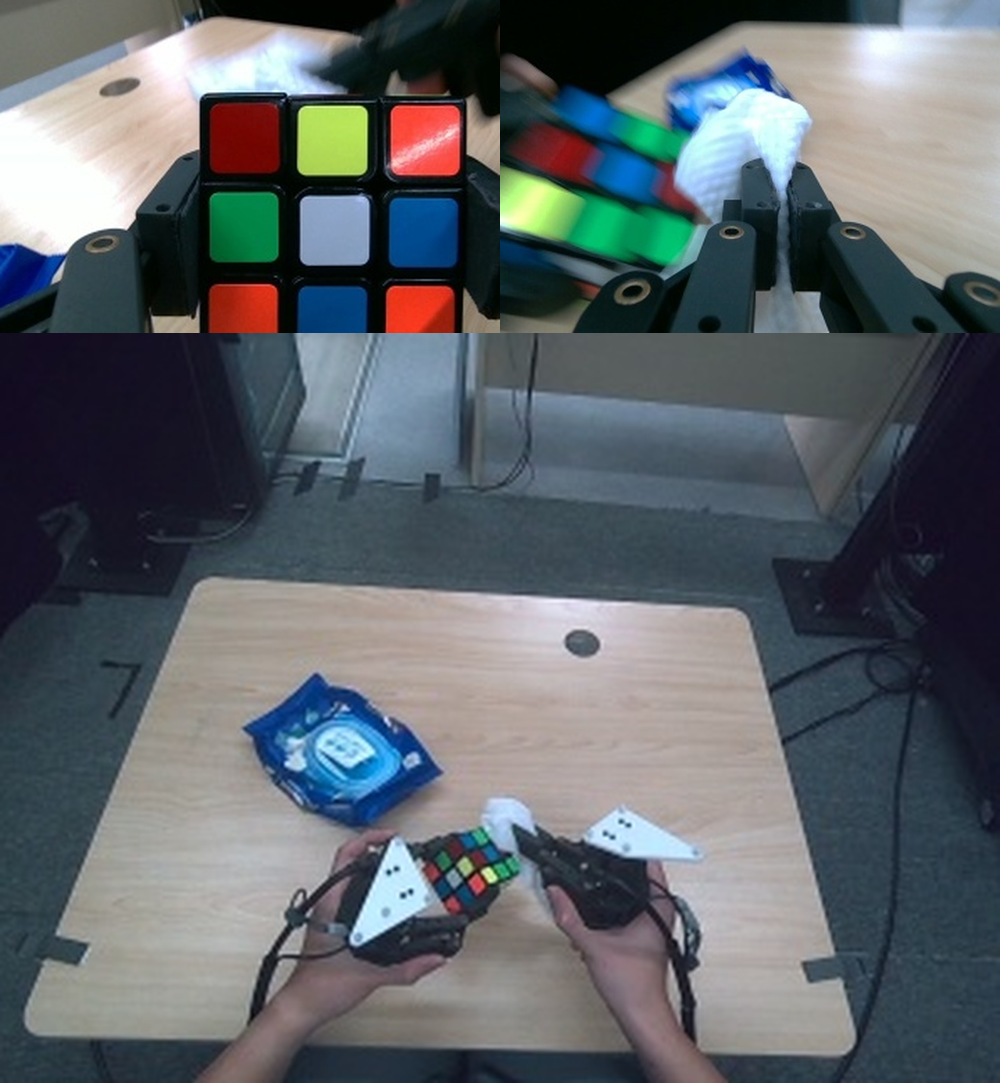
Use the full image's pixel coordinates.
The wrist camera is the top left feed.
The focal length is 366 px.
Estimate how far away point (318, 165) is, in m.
0.081
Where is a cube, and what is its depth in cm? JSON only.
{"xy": [333, 226], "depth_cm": 8.1}
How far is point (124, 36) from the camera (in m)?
1.663
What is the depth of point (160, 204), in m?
0.075
